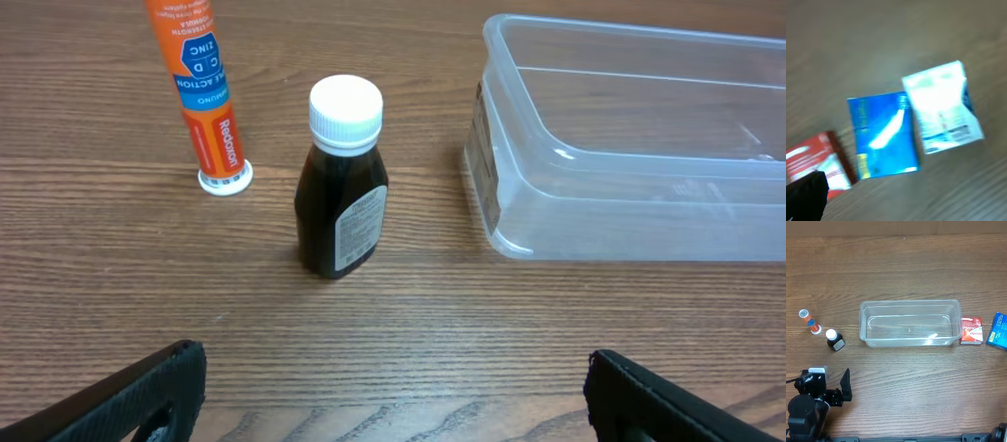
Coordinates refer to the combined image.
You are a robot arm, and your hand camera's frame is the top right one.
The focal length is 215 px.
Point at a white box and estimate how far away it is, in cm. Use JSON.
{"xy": [942, 106], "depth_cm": 28.9}
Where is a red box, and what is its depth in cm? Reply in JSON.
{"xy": [816, 162], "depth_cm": 29.7}
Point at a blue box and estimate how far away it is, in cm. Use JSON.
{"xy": [883, 134], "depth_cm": 29.8}
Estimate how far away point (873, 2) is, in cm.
33.5
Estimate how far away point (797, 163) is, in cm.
29.7
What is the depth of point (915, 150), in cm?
30.4
